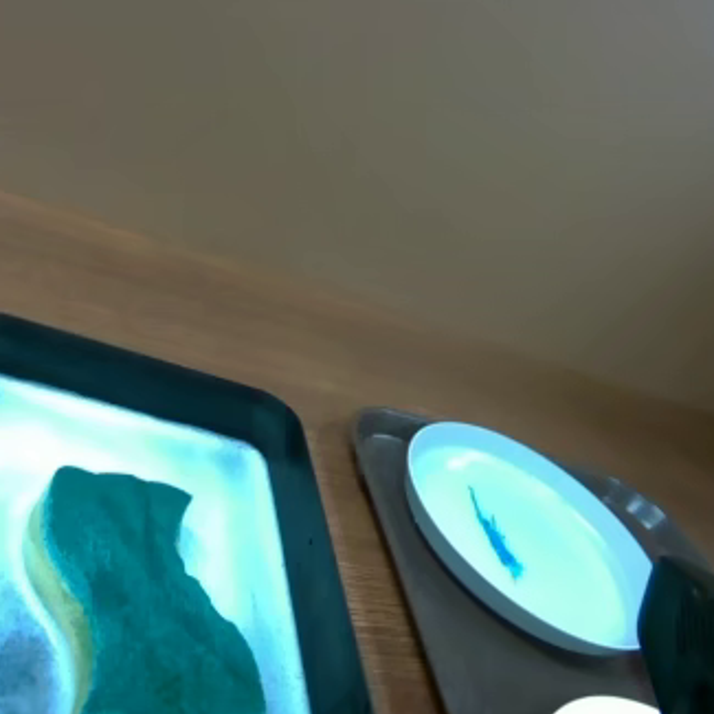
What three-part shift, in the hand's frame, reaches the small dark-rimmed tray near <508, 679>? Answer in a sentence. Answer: Getting the fingertips onto the small dark-rimmed tray near <508, 679> requires moving 0.11 m right, 0.24 m down and 0.18 m forward.
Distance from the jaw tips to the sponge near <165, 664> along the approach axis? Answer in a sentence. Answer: Depth-wise, along the approach, the sponge near <165, 664> lies in front of the fingers by 0.10 m.
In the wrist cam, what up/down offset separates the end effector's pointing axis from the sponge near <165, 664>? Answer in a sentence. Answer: For the arm to point straight at the sponge near <165, 664>, its up/down shift in the gripper's own frame is 0.14 m down.
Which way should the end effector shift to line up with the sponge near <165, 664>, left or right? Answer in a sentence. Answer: To center on the sponge near <165, 664>, the arm must translate left.
